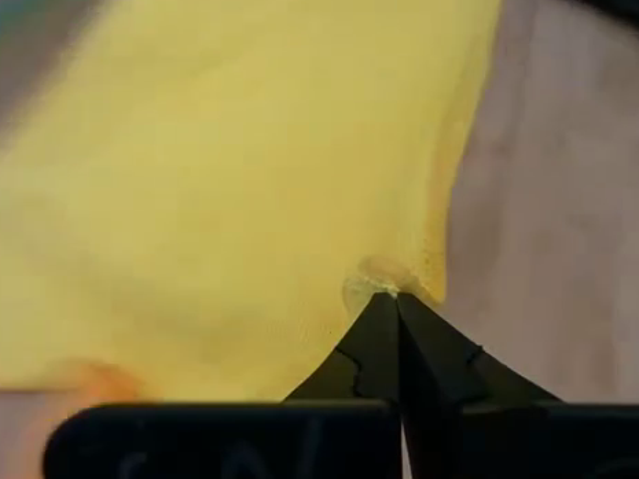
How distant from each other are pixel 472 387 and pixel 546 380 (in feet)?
0.73

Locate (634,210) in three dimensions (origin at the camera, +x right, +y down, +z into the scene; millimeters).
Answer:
(246, -23, 326)

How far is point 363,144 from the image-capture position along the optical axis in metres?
0.29

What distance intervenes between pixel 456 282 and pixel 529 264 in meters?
0.06

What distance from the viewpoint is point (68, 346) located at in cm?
20.8

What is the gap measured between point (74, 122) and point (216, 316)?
0.460 feet

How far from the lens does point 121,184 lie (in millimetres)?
247

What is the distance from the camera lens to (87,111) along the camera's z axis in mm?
266

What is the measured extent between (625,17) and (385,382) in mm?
578

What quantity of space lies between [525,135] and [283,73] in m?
0.19

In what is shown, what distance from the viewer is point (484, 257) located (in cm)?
27.5

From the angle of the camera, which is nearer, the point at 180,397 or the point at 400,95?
the point at 180,397

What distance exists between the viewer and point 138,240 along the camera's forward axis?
0.766ft

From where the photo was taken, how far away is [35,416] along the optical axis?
0.636ft

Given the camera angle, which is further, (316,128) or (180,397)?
(316,128)

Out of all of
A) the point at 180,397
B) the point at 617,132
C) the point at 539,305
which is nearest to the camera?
the point at 180,397

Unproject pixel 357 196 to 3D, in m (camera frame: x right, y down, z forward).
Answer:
(0.024, -0.026, 0.271)

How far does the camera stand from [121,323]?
0.22 metres

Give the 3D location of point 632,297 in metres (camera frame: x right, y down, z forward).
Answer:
(0.215, 0.040, 0.286)

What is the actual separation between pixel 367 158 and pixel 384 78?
0.08m

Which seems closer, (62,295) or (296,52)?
(62,295)

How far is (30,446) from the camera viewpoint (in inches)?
7.43

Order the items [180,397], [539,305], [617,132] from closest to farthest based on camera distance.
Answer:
[180,397], [539,305], [617,132]
